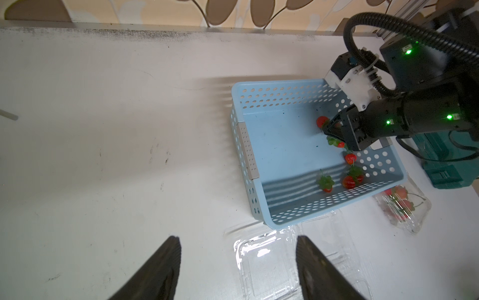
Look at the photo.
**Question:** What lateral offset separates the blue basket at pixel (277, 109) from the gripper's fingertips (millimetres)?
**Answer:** The side-to-side move that centers the gripper on the blue basket at pixel (277, 109) is 85 mm to the right.

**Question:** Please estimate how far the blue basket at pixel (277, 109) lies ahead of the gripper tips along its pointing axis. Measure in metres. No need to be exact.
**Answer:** The blue basket at pixel (277, 109) lies ahead of the gripper tips, along the gripper axis, by 0.31 m.

